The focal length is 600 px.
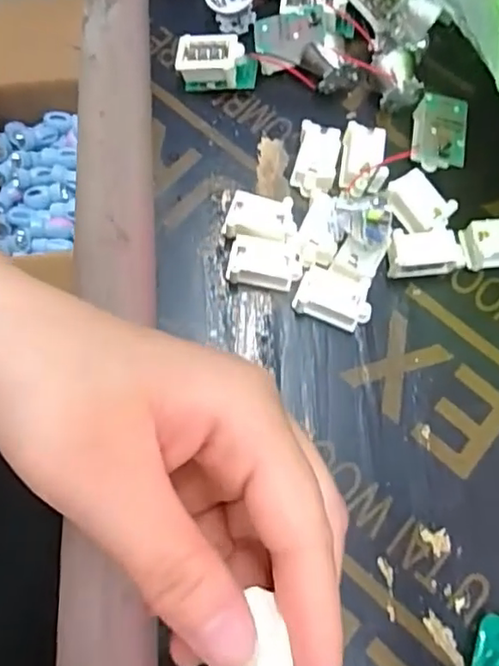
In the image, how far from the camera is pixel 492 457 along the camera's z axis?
9.16 inches

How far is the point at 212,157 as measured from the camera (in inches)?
10.37

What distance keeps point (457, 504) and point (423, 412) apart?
0.034 meters

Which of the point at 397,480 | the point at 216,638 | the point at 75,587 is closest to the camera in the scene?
the point at 216,638

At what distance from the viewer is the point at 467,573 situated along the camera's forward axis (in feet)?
0.729

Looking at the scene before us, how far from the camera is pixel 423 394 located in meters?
0.238

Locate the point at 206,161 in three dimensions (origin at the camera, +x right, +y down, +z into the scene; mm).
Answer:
(-19, -77, 262)

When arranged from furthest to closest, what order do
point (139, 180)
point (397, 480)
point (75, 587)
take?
point (139, 180), point (397, 480), point (75, 587)

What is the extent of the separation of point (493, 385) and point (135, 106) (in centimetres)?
19.1

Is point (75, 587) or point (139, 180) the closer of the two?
point (75, 587)

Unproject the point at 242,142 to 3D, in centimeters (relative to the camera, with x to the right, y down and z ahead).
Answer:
(-0.3, -8.7, 26.6)

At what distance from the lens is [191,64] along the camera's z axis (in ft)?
0.839

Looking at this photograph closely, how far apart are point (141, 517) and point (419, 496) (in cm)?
12.3

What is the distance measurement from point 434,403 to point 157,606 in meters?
0.136

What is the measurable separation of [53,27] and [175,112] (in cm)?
132.9

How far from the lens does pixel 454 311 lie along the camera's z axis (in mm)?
248

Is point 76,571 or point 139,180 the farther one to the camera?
point 139,180

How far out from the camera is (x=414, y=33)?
0.250 meters

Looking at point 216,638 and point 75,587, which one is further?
point 75,587

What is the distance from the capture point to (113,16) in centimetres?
26.8

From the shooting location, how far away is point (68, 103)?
0.941 metres

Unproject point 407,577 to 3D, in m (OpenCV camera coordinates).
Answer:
(0.055, 0.085, 0.222)
